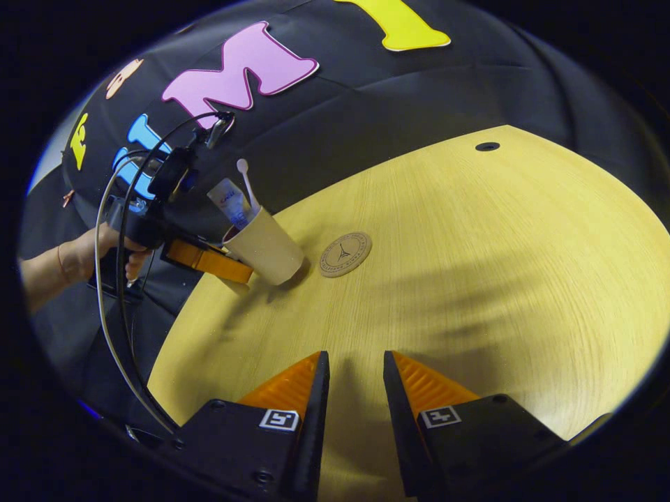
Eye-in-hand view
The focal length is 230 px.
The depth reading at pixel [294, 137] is 46.2 cm.
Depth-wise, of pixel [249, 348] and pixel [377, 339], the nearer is pixel [377, 339].
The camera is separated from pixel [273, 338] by 26.9 cm.
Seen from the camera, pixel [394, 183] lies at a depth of 39.2 cm.
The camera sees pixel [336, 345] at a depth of 20.7 cm.
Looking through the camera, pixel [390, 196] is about 36.4 cm away.
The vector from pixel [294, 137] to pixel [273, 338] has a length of 47.6 cm.
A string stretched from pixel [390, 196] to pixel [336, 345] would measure 28.1 cm.
